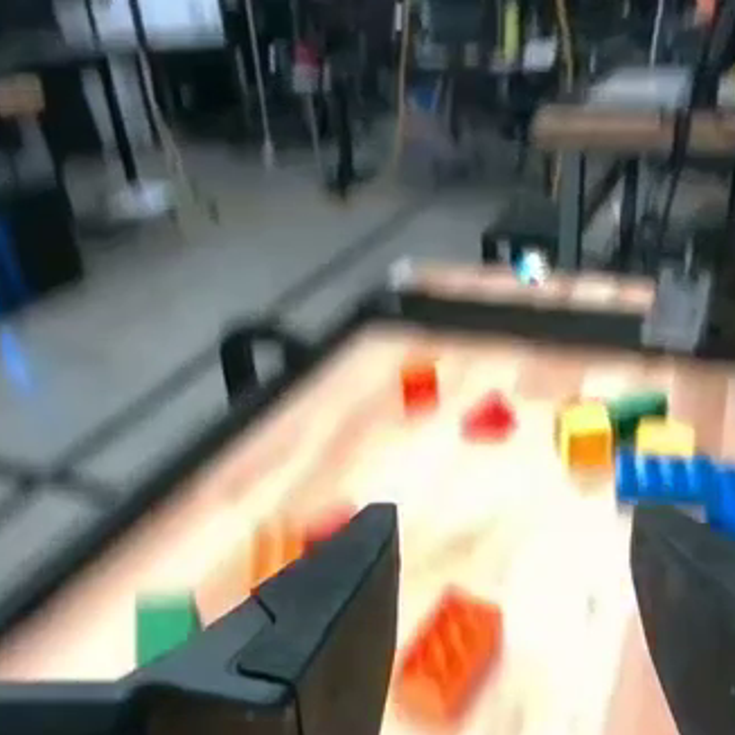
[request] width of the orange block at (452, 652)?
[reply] 3.7 centimeters.
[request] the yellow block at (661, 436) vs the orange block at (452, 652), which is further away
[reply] The yellow block.
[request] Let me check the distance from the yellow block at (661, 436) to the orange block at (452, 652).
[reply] 24.4 centimeters.
